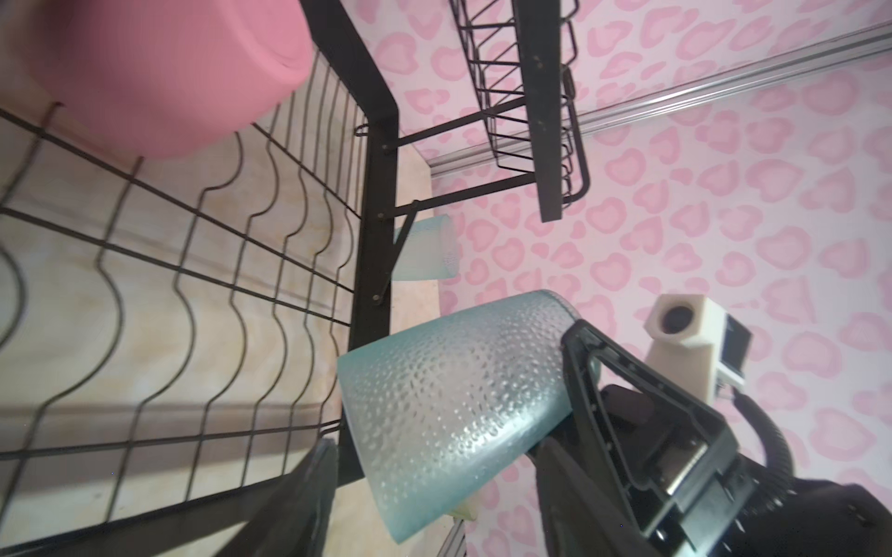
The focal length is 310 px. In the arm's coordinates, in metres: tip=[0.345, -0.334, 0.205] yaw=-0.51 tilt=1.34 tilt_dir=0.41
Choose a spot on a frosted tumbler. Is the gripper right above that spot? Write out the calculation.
Frosted tumbler: pixel (453, 391)
Spot straight below the gripper: (94, 450)
Gap right in the image ≈ 0.027 m
Gap up in the image ≈ 0.021 m
Image right, in the arm's axes = (cos(yaw), sin(yaw)) = (cos(-0.51), sin(-0.51)) = (0.873, -0.488)
Image up, in the arm's axes = (-sin(yaw), cos(yaw)) = (0.488, 0.873)
Move = gap right · image right + gap up · image up = 0.027 · (0.873, -0.488) + 0.021 · (0.488, 0.873) = (0.034, 0.005) m
Target = tip + move = (0.345, -0.334) + (0.034, 0.005) = (0.379, -0.329) m
Length of the move = √(0.034² + 0.005²) = 0.034 m
Lined up (within 0.02 m)? 0.034 ≥ 0.02, so no
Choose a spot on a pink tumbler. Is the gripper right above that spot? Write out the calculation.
Pink tumbler: pixel (165, 74)
Spot straight below the gripper: (94, 450)
Gap right in the image ≈ -0.058 m, ignoring height (the point only appears right of the landing spot because of the viewpoint)
Gap up in the image ≈ 0.136 m
Image right, in the arm's axes = (cos(yaw), sin(yaw)) = (cos(-0.51), sin(-0.51)) = (0.873, -0.488)
Image up, in the arm's axes = (-sin(yaw), cos(yaw)) = (0.488, 0.873)
Move = gap right · image right + gap up · image up = -0.058 · (0.873, -0.488) + 0.136 · (0.488, 0.873) = (0.016, 0.147) m
Target = tip + move = (0.345, -0.334) + (0.016, 0.147) = (0.361, -0.187) m
Length of the move = √(0.016² + 0.147²) = 0.148 m
Lined up (within 0.02 m)? 0.148 ≥ 0.02, so no
